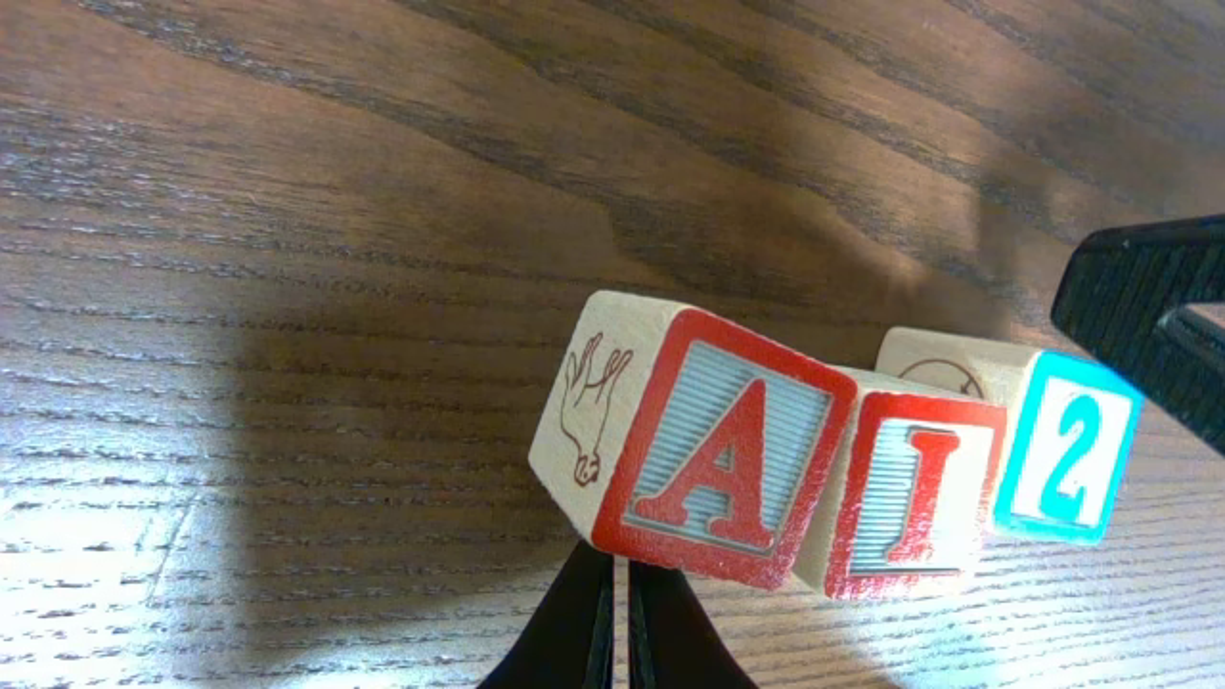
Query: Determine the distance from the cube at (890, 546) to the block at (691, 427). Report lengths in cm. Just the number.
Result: 3.8
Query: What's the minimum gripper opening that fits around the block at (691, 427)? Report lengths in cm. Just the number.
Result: 3.8
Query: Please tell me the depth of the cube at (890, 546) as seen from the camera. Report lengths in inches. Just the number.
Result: 3.4
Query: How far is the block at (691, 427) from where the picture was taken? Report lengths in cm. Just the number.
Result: 7.2
